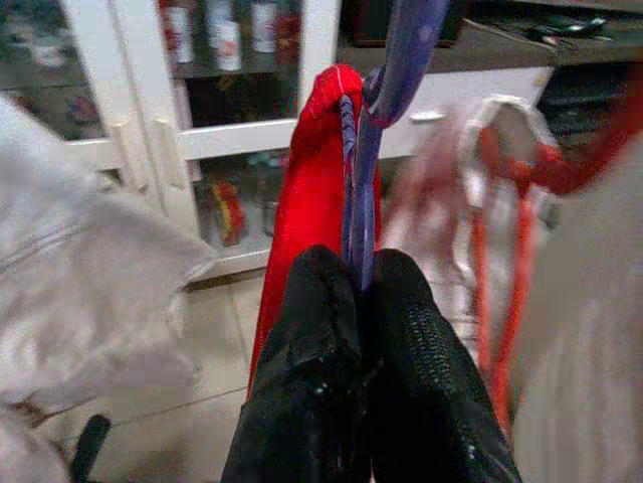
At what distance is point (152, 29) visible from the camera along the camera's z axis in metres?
0.63

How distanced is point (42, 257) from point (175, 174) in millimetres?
509

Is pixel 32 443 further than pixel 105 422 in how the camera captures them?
No

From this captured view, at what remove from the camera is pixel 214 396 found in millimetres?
903

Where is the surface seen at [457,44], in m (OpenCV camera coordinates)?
(0.294, -0.414, 0.880)

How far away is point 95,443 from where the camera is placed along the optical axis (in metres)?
0.80

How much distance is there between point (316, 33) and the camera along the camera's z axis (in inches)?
28.40

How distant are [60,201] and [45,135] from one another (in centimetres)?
5.0

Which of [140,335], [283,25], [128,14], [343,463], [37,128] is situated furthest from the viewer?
[283,25]

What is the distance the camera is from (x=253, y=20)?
0.76 metres

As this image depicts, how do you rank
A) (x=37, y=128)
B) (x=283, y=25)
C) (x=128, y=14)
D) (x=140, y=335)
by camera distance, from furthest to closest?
(x=283, y=25) > (x=128, y=14) > (x=140, y=335) > (x=37, y=128)

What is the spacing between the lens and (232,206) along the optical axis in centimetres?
94.4

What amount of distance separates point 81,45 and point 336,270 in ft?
2.33

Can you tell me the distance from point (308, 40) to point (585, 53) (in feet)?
2.20

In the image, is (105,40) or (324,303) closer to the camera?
(324,303)

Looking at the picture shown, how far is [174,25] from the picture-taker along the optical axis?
2.267ft

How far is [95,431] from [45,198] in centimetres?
70.1

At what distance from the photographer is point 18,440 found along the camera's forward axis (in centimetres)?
31.9

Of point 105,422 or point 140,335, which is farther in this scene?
point 105,422

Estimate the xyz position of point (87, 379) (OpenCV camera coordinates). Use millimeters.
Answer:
(-209, 128, 363)

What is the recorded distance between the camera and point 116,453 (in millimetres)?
816

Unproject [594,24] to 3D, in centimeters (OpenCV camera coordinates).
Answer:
(65.6, -50.9, 98.2)

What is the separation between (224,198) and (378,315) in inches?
34.99
